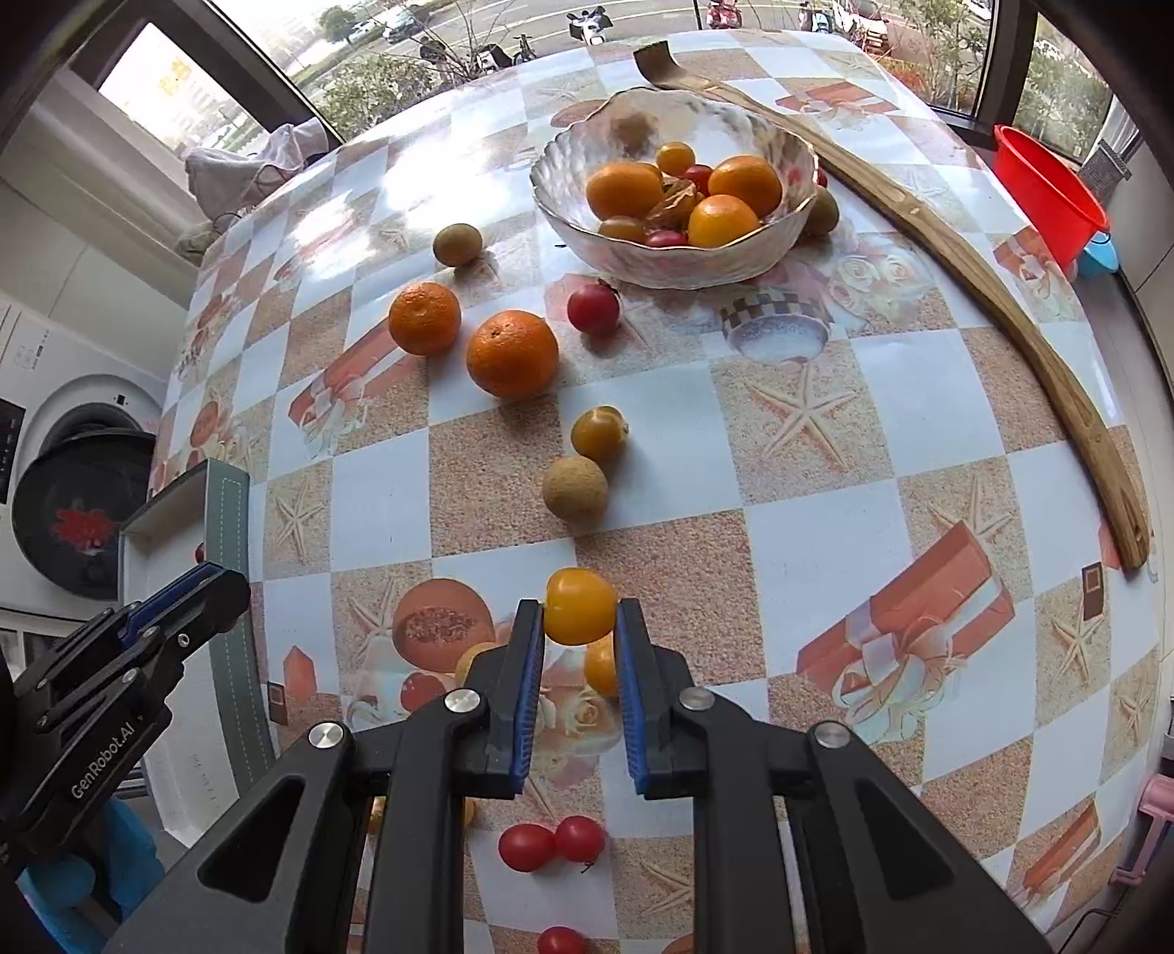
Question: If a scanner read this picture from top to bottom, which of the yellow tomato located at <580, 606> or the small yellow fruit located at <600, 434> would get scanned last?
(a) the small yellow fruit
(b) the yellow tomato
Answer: b

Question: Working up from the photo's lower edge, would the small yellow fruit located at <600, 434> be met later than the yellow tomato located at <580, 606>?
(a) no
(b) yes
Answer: b

